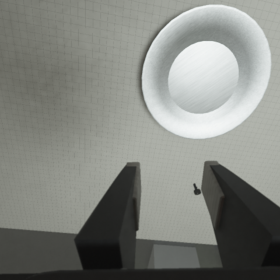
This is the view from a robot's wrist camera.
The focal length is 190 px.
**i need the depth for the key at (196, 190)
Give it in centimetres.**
48.8 cm

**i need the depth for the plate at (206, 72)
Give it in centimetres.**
35.2 cm

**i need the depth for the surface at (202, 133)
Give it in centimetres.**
39.5 cm

